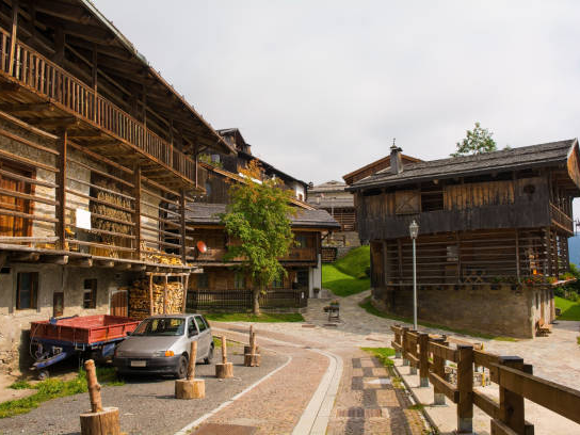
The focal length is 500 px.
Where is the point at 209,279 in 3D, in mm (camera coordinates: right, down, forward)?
(-5924, 4588, 36400)

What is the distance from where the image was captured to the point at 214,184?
41.9m

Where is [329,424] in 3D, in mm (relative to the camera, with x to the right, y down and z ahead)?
(597, 3107, 7458)

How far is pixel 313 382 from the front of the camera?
468 inches

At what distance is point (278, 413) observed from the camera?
8334 millimetres

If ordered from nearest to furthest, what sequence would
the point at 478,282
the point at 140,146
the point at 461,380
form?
the point at 461,380, the point at 140,146, the point at 478,282

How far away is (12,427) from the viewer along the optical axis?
7510 millimetres

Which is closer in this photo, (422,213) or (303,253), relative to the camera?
(422,213)

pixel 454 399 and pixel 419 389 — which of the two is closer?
pixel 454 399

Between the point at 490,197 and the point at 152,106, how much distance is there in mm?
19612

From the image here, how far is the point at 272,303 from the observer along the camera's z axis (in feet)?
109

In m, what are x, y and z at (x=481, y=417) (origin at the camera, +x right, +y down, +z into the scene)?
(3.18, 3.32, 8.33)

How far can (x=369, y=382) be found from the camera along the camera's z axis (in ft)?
38.1

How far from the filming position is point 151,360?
459 inches

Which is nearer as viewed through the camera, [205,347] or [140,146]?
[205,347]

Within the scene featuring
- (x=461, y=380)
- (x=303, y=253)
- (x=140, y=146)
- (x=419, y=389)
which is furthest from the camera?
(x=303, y=253)

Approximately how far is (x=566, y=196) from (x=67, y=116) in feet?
121

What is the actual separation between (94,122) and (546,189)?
2399 centimetres

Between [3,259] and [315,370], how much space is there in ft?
27.9

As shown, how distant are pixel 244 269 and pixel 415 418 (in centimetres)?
2358

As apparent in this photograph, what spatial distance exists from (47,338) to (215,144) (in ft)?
47.9

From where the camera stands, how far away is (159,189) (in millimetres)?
23002

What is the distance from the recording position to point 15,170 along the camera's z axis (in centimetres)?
1390
